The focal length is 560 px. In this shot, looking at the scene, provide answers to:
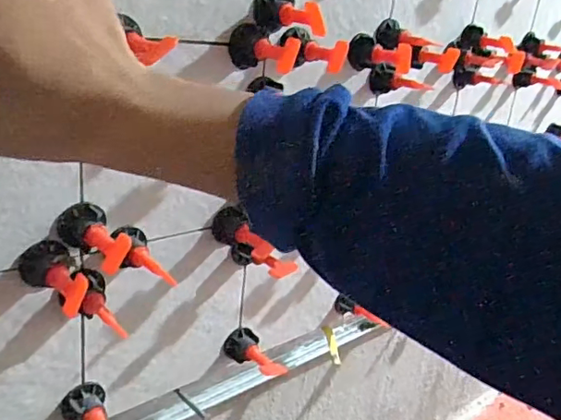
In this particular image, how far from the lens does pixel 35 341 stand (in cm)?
39.7

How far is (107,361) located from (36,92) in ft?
0.938

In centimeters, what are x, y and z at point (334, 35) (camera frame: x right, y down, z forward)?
(4.7, -15.4, 48.5)

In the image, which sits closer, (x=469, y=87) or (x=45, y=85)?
(x=45, y=85)

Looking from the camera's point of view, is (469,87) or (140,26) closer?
(140,26)

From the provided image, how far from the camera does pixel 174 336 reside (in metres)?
0.480

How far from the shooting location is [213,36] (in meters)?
0.406

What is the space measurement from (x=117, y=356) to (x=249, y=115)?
0.973ft

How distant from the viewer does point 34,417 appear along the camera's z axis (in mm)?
419

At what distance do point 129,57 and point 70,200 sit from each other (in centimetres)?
16.5

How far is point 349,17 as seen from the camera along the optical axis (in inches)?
19.24

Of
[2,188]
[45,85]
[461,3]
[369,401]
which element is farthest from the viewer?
[369,401]

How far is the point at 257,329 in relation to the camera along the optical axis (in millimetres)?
544

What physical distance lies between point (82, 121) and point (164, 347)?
0.298m

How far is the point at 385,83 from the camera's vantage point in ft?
1.794

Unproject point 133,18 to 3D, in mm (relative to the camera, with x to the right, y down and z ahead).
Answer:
(-96, -125, 363)

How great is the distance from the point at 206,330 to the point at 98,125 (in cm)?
31.5

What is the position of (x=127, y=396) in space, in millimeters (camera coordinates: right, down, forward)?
(-124, 151, 462)

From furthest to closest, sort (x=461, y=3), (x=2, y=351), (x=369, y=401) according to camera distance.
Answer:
(x=369, y=401)
(x=461, y=3)
(x=2, y=351)

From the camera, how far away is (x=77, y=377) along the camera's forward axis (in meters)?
0.430

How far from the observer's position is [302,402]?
691mm

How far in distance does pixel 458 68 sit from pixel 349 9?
20.5cm
